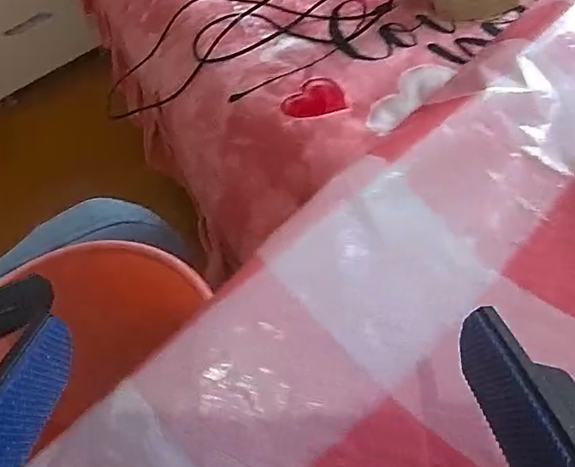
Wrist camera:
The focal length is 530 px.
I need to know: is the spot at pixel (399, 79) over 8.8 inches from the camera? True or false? True
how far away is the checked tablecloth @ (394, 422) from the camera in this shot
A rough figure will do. 6 inches
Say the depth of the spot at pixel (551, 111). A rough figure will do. 8 inches
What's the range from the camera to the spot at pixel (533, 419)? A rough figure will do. 3 inches
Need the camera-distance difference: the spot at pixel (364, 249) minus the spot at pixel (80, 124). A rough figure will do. -51 inches
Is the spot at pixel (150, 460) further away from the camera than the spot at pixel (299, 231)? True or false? False
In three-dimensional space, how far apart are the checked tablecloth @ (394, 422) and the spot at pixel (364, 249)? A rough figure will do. 2 inches
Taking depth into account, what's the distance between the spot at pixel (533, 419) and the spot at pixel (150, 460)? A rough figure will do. 4 inches
